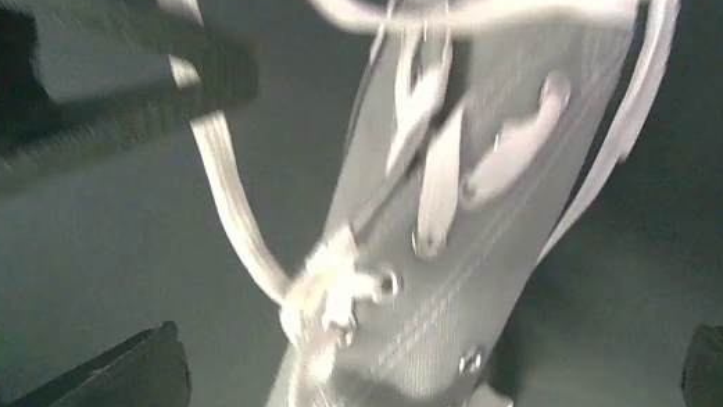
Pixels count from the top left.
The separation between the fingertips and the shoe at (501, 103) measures 0.067 m.
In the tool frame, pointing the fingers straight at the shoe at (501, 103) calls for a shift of 0.017 m to the right and 0.026 m up.
